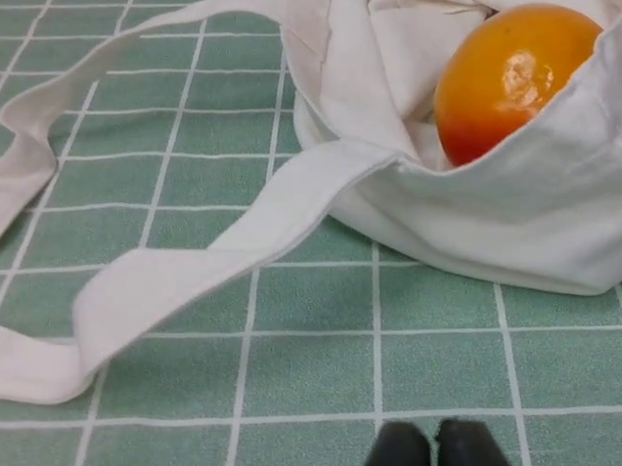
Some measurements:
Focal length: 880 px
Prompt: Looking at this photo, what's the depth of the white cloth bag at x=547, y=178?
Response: Roughly 27.0cm from the viewpoint.

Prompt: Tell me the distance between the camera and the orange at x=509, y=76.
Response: About 32.5cm.

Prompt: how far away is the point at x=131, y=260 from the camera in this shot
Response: I'd say 27.7cm.

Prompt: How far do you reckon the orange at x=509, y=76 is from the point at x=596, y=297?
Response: Around 8.9cm.

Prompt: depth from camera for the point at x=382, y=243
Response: Maybe 35.5cm.

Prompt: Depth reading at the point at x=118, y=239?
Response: Its depth is about 37.2cm.

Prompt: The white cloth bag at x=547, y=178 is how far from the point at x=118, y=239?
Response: Around 18.3cm, point to point.

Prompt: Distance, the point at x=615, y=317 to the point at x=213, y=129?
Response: Roughly 21.1cm in a straight line.

